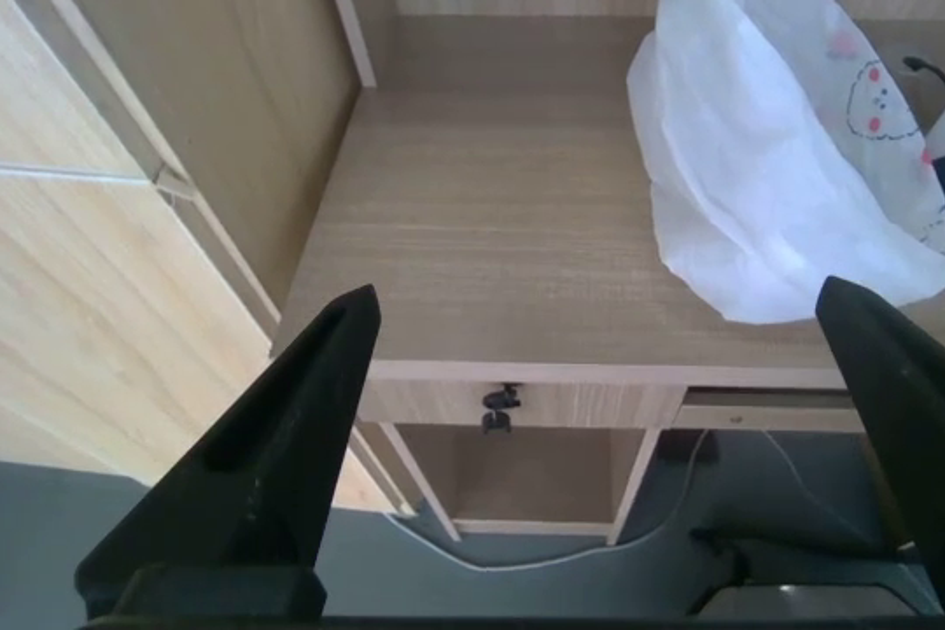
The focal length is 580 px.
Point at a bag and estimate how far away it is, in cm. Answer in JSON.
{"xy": [797, 193], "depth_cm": 38.7}
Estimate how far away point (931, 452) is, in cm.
9.1
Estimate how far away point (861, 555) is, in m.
1.022
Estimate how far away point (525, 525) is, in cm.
95.6
